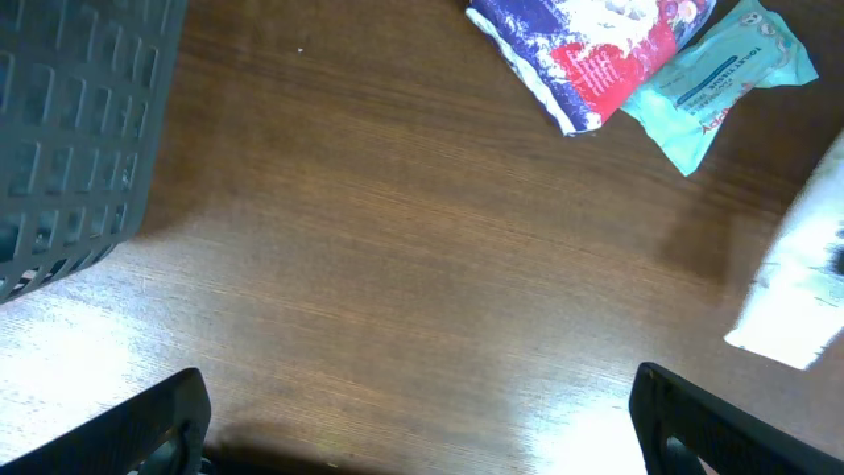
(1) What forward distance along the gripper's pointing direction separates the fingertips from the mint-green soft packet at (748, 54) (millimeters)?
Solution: 261 millimeters along the approach axis.
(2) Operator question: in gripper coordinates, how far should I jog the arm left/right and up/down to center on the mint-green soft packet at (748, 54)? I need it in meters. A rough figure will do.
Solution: Shift 0.23 meters right and 0.06 meters up.
